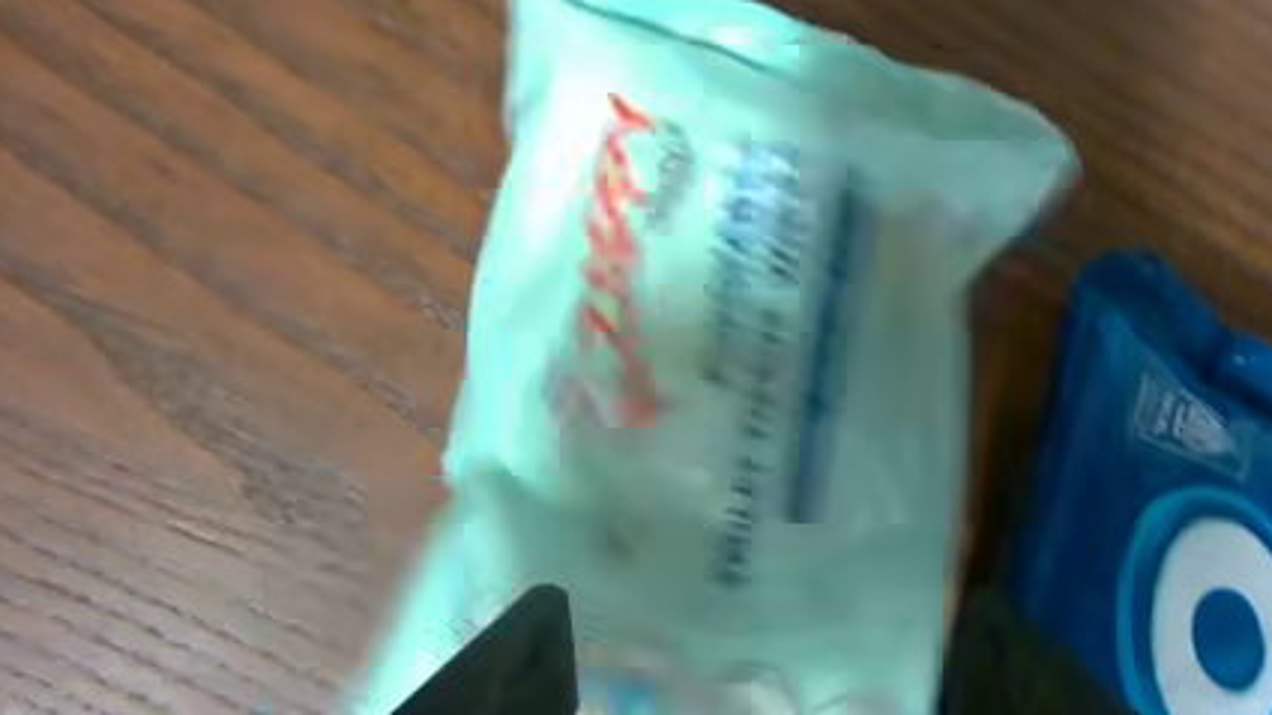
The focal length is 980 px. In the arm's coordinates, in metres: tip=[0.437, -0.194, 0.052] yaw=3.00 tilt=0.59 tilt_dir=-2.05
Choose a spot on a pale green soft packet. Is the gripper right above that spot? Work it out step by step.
Pale green soft packet: at (707, 444)
Where the gripper would land: (702, 587)
Offset right in the picture: about 0.000 m
Offset up in the picture: about 0.018 m
Picture right, in the arm's axes = (cos(yaw), sin(yaw)) = (cos(3.00), sin(3.00)) = (-0.990, 0.141)
Picture up, in the arm's axes = (-sin(yaw), cos(yaw)) = (-0.141, -0.990)
Move = offset right * picture right + offset up * picture up = 0.000 * (-0.990, 0.141) + 0.018 * (-0.141, -0.990) = (-0.003, -0.018) m
Target = tip + move = (0.437, -0.194) + (-0.003, -0.018) = (0.434, -0.212) m
Length of the move = sqrt((-0.003)^2 + (-0.018)^2) = 0.018 m
Lined up (within 0.02 m)? 0.018 < 0.02, so yes
